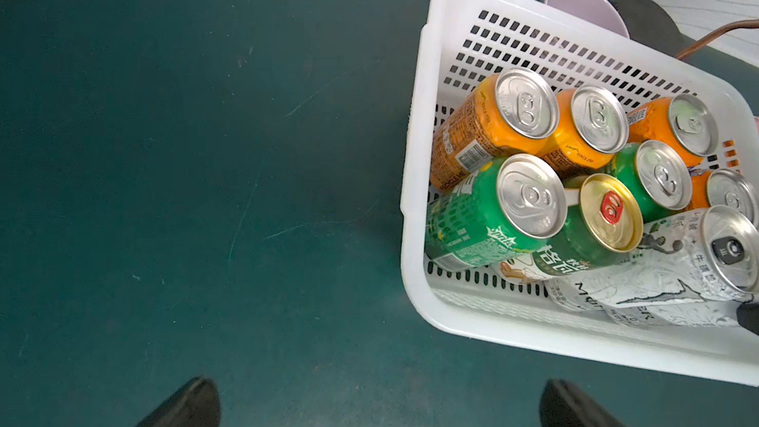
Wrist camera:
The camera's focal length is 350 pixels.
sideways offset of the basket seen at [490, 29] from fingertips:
0.099 m to the right
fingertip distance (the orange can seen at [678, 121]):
0.332 m
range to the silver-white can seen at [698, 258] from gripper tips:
0.231 m
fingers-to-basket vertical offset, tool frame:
0.079 m up
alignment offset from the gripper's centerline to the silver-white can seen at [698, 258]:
0.197 m to the right, then 0.036 m down
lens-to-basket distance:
0.310 m
